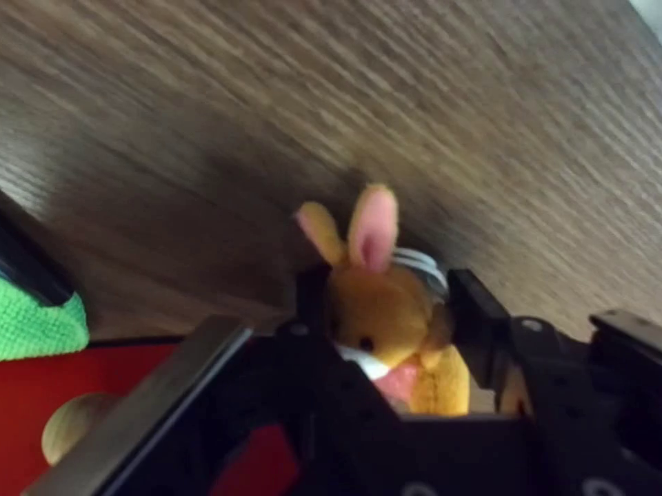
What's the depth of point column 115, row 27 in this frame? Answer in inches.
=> 4.5
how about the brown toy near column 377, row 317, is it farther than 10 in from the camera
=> no
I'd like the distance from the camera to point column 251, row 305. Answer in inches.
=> 7.0
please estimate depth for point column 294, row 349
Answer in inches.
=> 4.5
